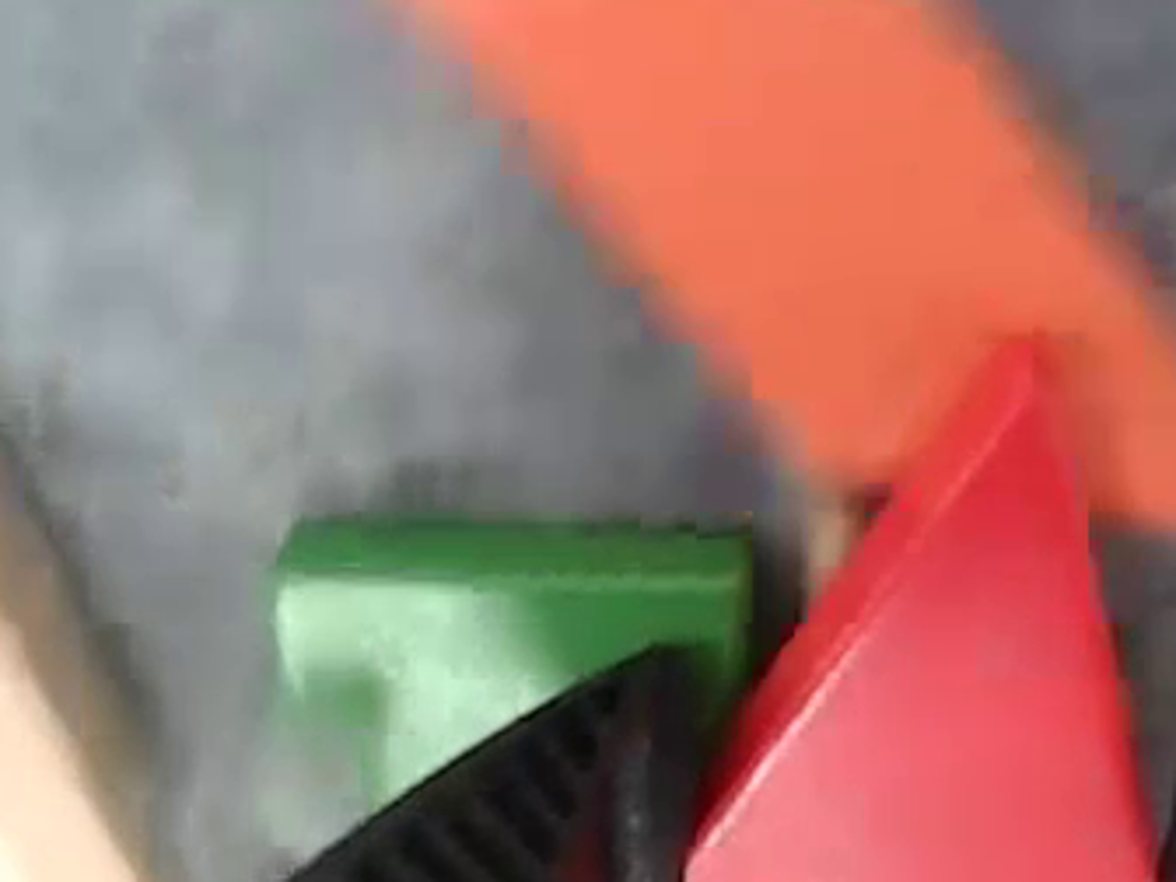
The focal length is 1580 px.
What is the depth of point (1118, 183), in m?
0.105
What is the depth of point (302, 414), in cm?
11.7
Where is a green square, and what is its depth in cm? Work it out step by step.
Location: (428, 631)
Edge pixels: (281, 663), (747, 663)
Apparent span = 747 - 281 = 466 px
Actual span ~ 3.5 cm
Distance = focal length * actual span / apparent span = 1580 * 3.5 / 466 = 11.9 cm
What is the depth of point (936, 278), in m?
0.103
